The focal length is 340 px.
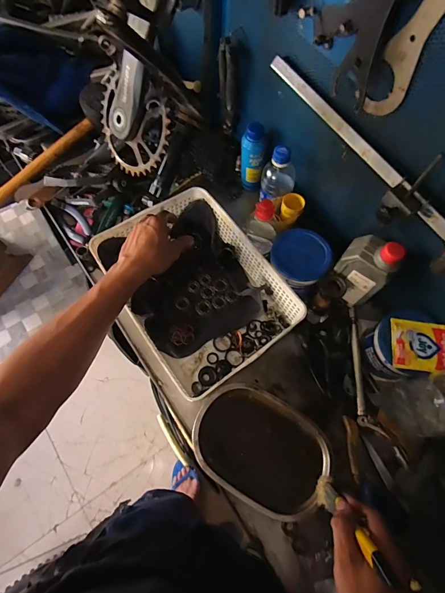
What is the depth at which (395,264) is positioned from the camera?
19.56 inches

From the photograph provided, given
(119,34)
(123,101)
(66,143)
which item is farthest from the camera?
(66,143)

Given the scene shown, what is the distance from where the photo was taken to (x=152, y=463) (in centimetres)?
127.1

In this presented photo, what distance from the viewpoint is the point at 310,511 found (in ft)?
1.648

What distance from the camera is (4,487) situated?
1241mm

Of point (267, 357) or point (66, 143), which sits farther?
point (66, 143)

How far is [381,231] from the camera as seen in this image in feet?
1.780

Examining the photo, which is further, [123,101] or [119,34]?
[123,101]

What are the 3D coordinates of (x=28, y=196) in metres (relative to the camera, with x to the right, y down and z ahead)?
(-0.392, -0.202, 0.683)

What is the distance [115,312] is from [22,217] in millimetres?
1547

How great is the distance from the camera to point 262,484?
56.8cm

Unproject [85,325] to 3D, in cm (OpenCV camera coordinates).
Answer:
(-16.8, 3.6, 41.2)

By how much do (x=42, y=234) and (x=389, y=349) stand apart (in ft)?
5.293

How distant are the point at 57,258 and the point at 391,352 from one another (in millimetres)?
1525

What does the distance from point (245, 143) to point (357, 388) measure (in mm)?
488

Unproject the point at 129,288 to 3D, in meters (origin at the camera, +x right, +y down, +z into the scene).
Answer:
(-0.128, -0.011, 0.463)

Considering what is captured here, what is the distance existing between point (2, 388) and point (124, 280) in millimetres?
183

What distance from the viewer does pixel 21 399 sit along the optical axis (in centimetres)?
34.4

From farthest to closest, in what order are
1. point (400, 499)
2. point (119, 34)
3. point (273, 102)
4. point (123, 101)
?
point (273, 102) > point (400, 499) > point (123, 101) > point (119, 34)

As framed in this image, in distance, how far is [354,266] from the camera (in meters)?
0.539

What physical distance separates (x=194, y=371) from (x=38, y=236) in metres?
1.397

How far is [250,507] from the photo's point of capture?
0.511m

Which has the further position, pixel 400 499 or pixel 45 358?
pixel 400 499
